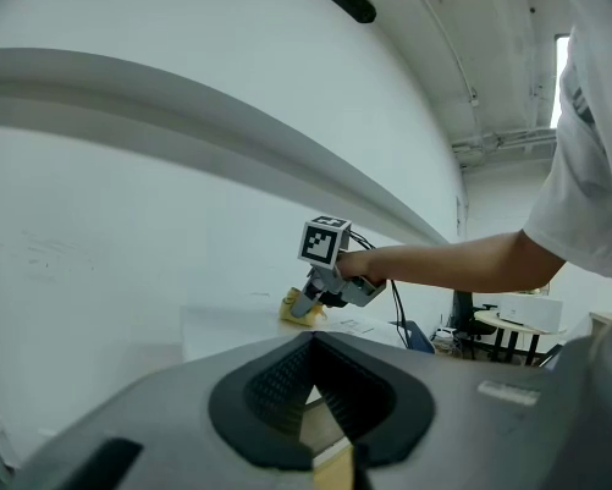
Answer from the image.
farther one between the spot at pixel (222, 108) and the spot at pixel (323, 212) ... the spot at pixel (323, 212)
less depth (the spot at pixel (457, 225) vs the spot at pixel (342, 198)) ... the spot at pixel (342, 198)
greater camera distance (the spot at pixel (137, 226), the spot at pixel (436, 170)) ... the spot at pixel (436, 170)
